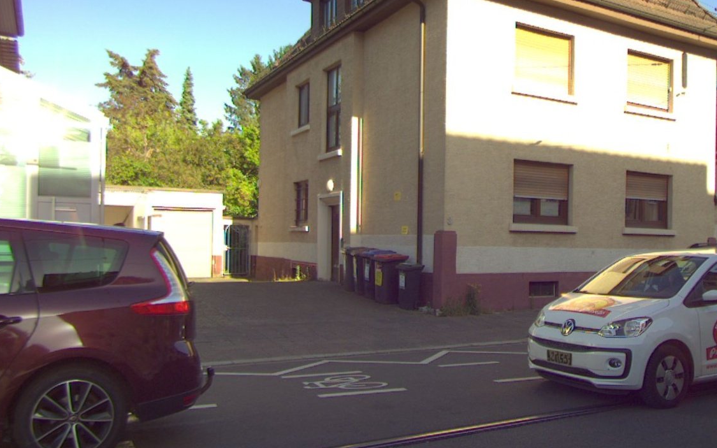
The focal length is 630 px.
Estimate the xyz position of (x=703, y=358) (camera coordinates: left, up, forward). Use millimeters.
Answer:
(-3382, -1261, 5891)

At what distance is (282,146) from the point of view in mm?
21021

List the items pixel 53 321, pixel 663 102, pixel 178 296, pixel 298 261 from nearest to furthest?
pixel 53 321, pixel 178 296, pixel 663 102, pixel 298 261

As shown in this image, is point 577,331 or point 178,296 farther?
point 577,331

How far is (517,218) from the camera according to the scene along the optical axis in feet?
45.0

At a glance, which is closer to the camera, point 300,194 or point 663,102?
point 663,102

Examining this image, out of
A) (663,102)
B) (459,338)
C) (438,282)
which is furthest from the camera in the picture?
(663,102)

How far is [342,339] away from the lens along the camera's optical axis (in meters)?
9.62

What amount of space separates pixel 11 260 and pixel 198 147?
35.2 meters

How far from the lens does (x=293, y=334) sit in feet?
32.0

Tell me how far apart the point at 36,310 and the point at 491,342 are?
6826 mm

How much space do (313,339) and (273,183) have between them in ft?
44.3

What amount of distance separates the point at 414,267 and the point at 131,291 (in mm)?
9253

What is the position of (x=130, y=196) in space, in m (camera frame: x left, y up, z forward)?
(8.43, 0.97, 24.06)

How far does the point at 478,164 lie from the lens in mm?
13384

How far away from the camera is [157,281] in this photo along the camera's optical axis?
4.58 m

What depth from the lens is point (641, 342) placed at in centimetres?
553

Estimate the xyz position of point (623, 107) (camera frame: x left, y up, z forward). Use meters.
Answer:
(-6.64, 2.82, 15.32)

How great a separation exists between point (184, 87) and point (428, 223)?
55.1 m

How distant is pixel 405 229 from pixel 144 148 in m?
31.3

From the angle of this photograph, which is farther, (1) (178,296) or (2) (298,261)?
(2) (298,261)

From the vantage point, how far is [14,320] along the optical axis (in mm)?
4048

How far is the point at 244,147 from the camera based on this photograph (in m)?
42.3
